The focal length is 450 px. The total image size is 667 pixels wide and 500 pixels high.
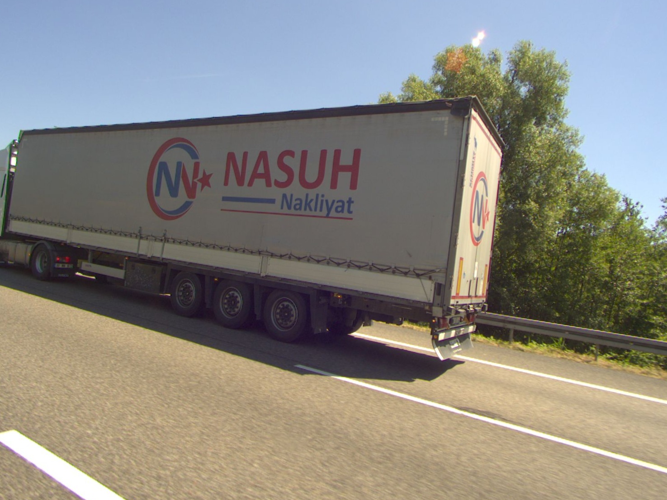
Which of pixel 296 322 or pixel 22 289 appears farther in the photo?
pixel 22 289

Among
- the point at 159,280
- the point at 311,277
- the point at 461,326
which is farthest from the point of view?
the point at 159,280

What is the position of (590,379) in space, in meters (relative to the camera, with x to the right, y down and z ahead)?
(4.89, 2.37, 8.50)

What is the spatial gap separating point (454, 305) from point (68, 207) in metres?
10.4

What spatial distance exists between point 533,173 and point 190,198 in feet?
21.7

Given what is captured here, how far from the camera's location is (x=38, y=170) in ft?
41.6

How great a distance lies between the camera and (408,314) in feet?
23.9

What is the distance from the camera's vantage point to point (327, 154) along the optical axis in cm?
778

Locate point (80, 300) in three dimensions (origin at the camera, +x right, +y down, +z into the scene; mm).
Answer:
(-5557, 1078, 9691)

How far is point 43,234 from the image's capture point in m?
12.3

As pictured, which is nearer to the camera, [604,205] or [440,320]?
[440,320]

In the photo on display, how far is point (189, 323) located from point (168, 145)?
3.90m

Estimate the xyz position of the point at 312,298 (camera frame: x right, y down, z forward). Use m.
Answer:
(-0.39, 0.87, 8.18)

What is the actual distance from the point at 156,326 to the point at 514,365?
6.94m

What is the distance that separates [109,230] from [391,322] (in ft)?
23.2

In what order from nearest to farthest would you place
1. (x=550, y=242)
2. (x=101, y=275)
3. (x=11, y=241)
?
(x=101, y=275), (x=11, y=241), (x=550, y=242)

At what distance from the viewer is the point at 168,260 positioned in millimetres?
9618

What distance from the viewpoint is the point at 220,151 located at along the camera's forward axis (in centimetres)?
906

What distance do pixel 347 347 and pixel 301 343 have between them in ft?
3.57

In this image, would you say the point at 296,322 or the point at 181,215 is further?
the point at 181,215

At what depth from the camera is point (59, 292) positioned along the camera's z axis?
10.5m

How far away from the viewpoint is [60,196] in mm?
12024

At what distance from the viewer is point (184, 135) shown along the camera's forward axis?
971cm
